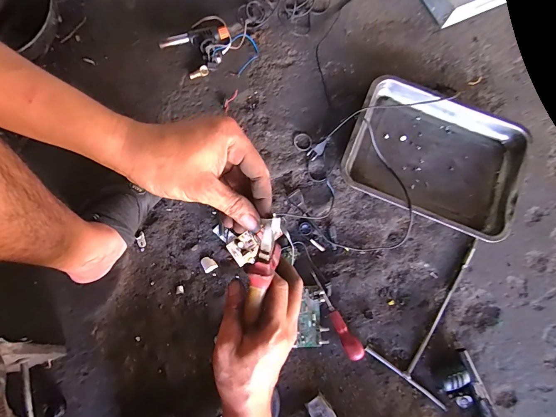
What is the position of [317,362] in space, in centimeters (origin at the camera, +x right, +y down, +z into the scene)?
(7.3, 28.7, 59.6)

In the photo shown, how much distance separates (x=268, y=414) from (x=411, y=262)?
43.3 cm

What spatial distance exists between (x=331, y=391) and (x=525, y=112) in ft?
2.41

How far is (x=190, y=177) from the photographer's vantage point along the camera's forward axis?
26.6 centimetres

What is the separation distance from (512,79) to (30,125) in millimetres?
913

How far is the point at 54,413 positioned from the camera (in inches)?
21.33

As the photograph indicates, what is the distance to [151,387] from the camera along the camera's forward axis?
570 mm

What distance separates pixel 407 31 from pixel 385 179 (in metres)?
0.37

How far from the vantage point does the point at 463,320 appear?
0.62 meters

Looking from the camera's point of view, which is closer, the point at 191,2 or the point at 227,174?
the point at 227,174

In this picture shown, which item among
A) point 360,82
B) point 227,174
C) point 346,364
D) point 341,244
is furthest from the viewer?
point 360,82

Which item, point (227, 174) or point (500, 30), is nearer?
point (227, 174)

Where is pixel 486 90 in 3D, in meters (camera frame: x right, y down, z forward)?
(0.477, -0.270, 0.732)

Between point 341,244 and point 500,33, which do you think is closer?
point 341,244

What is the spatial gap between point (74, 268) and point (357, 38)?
74.0 cm

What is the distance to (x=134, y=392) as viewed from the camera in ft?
1.85

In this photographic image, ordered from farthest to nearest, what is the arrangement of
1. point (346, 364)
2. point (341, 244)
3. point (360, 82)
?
1. point (360, 82)
2. point (341, 244)
3. point (346, 364)

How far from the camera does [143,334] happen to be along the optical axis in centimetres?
59.4

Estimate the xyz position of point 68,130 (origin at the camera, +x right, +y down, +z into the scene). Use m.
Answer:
(-0.166, -0.062, 0.253)

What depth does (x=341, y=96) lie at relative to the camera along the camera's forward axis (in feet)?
2.35

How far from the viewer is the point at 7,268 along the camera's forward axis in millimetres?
653

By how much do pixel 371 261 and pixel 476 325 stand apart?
231 mm

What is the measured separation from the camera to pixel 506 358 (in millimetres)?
607
